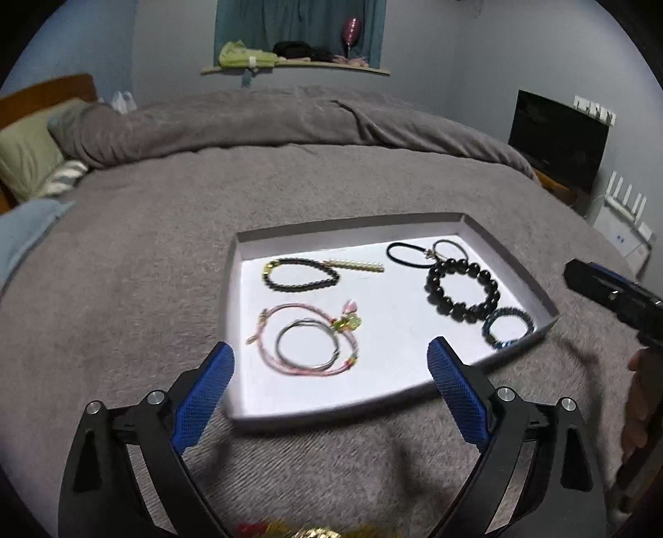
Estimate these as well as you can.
The distance from the camera to the grey bed @ <124, 257> is 0.25 meters.
Between the shallow tray @ <514, 269> and the point at <289, 383>, the object deeper in the scene is the shallow tray @ <514, 269>.
The 3D distance between the point at <164, 220> and the shallow tray @ <514, 269> comes to 0.47 meters.
Relative to the camera, the point at <428, 281> sits at a depth of 0.24 meters.
A straight line from the point at <293, 69> to the grey bed @ <124, 257> would be 2.14 meters long.
A string stretched from the point at <289, 383> to the point at <470, 178> would measure 0.61 meters.
The point at <526, 192> and the point at <293, 69> differ in depth, and the closer of them is the point at <526, 192>.
